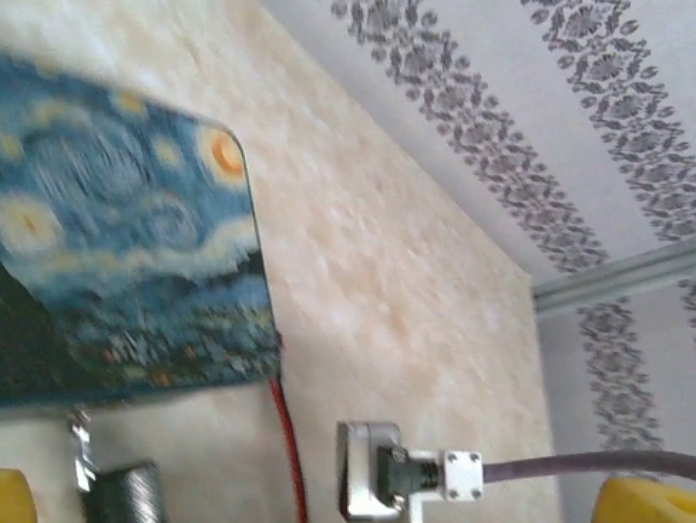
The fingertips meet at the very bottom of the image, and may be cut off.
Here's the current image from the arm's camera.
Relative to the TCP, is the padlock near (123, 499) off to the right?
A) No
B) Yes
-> A
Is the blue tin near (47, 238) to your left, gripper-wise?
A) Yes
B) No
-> A
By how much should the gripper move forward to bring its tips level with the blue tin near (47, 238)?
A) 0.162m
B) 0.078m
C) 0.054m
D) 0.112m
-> D
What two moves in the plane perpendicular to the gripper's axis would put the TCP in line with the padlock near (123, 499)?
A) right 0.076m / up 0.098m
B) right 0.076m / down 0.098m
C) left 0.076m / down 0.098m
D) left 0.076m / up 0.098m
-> C
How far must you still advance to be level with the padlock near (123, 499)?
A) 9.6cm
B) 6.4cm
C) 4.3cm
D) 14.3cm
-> A
